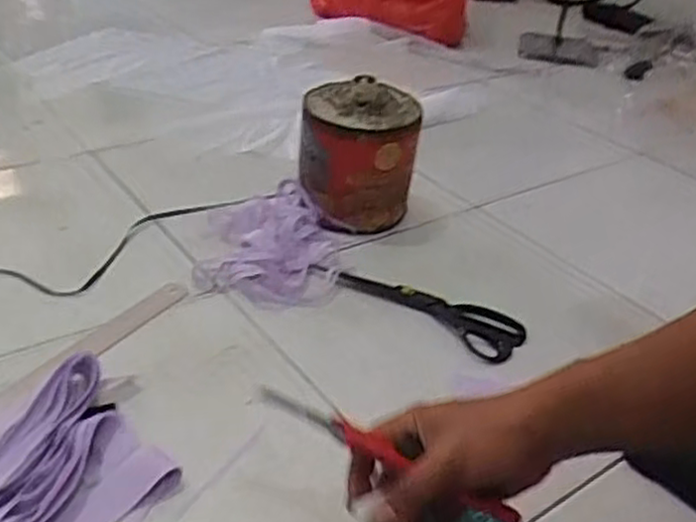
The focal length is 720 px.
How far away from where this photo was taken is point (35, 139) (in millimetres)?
1105

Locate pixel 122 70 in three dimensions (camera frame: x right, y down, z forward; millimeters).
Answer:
(-463, -390, 1474)

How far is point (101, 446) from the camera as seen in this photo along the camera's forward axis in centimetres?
58.0

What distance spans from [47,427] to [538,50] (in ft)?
5.173

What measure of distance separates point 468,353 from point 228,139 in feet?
1.850

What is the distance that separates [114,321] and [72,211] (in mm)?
215

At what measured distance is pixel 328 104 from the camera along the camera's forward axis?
0.876 meters

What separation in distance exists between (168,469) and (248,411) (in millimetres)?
104

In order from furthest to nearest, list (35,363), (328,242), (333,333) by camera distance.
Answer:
(328,242)
(333,333)
(35,363)

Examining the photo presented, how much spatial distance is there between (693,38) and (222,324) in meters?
1.359

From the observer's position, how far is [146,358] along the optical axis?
674mm

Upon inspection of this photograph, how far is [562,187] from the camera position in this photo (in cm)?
110.9

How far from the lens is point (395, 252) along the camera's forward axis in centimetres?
87.6

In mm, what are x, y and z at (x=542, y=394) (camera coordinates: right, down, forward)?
(122, 84, 450)

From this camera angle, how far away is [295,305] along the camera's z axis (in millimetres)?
777

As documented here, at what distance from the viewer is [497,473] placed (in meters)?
0.450

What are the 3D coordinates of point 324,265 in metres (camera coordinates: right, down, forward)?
(-0.027, 0.005, 0.830)

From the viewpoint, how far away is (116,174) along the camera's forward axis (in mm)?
935

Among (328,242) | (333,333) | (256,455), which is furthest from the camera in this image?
(328,242)

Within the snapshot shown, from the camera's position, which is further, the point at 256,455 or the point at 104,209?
the point at 104,209

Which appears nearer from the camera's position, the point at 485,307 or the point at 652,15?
the point at 485,307

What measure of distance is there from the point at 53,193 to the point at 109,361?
0.321 m

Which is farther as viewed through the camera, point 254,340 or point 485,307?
point 485,307
